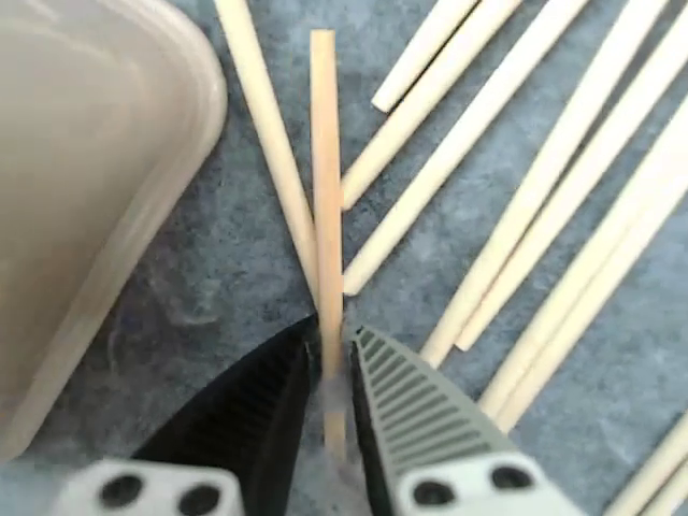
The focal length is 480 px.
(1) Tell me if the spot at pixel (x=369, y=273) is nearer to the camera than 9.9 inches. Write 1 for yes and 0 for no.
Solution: 1
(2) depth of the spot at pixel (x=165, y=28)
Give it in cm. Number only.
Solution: 9.6
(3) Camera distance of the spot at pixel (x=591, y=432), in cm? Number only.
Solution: 12.8
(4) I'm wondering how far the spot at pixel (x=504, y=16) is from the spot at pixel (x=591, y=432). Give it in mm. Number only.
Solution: 104
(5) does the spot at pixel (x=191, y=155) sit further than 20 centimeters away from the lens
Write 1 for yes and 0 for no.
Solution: 0
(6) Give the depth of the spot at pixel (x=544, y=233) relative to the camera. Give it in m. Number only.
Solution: 0.107
